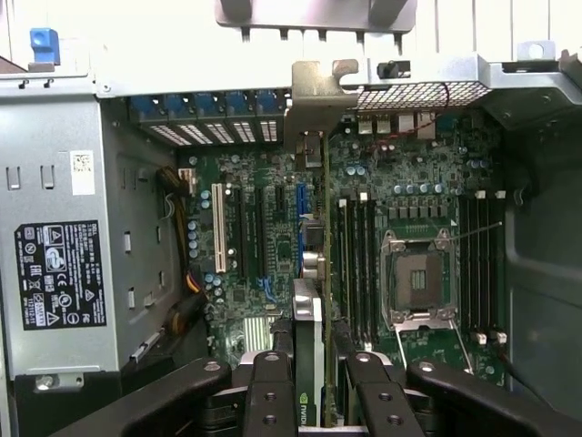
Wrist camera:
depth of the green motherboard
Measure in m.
0.359 metres.
